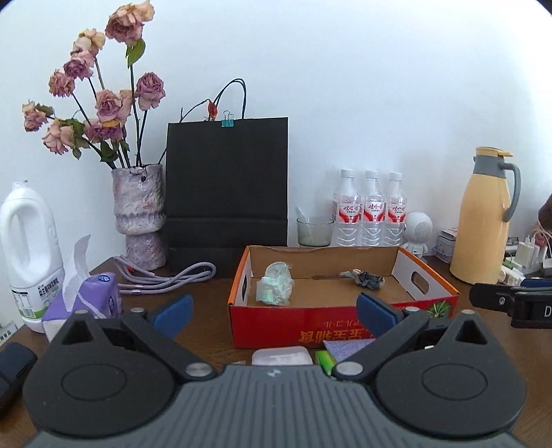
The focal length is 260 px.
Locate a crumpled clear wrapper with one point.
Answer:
[276, 284]

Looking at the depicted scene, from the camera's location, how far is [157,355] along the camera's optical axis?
0.208 feet

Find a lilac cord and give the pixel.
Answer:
(166, 279)

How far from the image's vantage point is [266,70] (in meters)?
0.526

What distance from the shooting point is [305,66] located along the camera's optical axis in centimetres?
52.3

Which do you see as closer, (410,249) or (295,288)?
(295,288)

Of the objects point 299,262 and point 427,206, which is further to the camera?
point 427,206

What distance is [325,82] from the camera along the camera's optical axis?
535mm

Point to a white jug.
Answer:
(29, 255)

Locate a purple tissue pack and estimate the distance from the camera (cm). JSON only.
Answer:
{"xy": [93, 296], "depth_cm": 27.3}

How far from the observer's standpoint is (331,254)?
0.508 meters

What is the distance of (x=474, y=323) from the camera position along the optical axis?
6.8cm

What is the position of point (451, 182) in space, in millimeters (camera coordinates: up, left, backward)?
(140, -501, -599)

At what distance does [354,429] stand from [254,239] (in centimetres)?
47.9

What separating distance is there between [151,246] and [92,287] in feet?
0.797

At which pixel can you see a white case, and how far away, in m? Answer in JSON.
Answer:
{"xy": [281, 357], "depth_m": 0.246}

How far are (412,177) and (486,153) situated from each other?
22.0cm

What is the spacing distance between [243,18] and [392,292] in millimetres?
725

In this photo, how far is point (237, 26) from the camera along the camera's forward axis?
0.489 meters

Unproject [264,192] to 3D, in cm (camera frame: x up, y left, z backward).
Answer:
(7.4, 2.1, -49.1)

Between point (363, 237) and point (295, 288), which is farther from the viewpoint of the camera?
point (363, 237)

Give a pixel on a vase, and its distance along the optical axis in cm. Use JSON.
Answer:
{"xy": [141, 221], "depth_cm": 49.5}

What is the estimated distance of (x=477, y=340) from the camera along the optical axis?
63 millimetres
